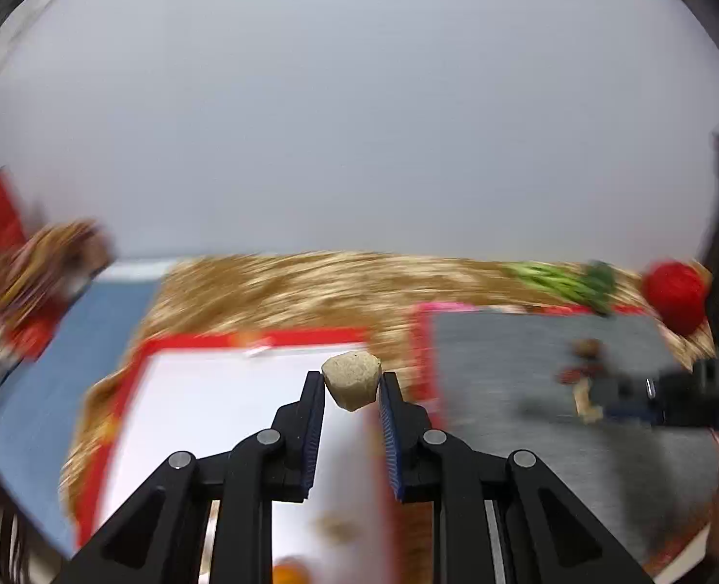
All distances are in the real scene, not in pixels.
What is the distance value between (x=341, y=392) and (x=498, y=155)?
1.313 ft

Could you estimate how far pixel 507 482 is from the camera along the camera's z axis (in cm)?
5.9

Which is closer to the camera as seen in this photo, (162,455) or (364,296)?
(162,455)

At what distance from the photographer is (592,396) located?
9.72 inches

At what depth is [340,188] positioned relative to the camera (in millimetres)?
410

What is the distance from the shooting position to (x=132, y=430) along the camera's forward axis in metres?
0.217

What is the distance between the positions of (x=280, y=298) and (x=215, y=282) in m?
0.117

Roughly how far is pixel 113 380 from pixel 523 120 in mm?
622

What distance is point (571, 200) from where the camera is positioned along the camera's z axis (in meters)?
0.385

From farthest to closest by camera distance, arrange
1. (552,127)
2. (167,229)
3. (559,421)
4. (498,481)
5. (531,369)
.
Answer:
(167,229) → (552,127) → (531,369) → (559,421) → (498,481)

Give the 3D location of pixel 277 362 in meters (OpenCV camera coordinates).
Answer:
(-0.087, 0.074, 0.302)

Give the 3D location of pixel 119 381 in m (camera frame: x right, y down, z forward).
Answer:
(-0.273, 0.100, 0.250)

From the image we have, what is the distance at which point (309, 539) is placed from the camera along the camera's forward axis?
0.521ft

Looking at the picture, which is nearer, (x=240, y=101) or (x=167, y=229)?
(x=240, y=101)

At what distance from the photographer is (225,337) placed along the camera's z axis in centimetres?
30.3

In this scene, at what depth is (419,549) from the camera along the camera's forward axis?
0.491 ft

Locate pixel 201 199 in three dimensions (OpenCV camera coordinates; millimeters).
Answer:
(-252, -151, 420)

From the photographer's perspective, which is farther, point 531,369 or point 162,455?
point 531,369

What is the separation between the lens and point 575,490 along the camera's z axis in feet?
0.544

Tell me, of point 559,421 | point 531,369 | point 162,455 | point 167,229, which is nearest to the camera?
point 162,455

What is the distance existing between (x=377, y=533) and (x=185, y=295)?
15.38 inches

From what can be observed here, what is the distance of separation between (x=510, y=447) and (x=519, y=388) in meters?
0.070

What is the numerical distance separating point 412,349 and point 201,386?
227mm
